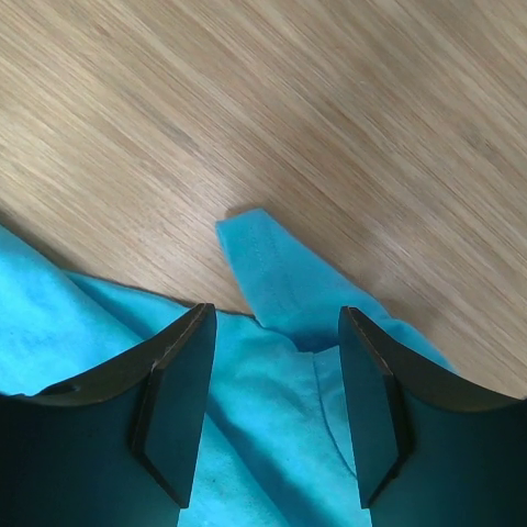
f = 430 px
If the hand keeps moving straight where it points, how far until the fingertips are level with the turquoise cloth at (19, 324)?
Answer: ~1.9 centimetres
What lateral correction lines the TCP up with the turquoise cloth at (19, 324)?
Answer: 11.5 centimetres to the left
